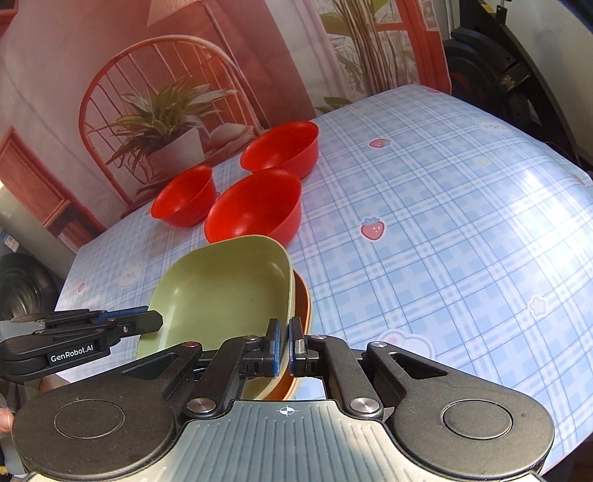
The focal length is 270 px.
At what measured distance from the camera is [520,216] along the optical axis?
19.9 cm

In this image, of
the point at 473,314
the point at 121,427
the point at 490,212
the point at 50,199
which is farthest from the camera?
the point at 50,199

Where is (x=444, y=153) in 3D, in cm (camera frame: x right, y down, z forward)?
(20.3, -13.2, 28.9)

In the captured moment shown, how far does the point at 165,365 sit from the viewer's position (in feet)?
0.259

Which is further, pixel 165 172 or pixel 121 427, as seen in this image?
pixel 165 172

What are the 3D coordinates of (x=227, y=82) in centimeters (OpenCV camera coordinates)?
(-11.8, -37.3, 49.4)

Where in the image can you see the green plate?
(222, 289)

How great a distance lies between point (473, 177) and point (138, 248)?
1.694ft

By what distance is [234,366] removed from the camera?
0.077 m

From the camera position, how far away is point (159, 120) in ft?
1.702

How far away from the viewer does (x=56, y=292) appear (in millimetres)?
1111

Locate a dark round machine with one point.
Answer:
[22,293]

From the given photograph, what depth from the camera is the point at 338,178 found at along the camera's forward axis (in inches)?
13.27

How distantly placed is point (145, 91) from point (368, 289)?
577 mm

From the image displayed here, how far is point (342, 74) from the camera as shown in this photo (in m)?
0.515

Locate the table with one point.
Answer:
(444, 241)

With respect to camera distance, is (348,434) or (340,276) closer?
(348,434)

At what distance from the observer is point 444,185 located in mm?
263

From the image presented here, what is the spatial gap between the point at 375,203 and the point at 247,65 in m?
0.428

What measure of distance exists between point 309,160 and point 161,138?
41.0 cm

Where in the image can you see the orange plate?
[303, 296]
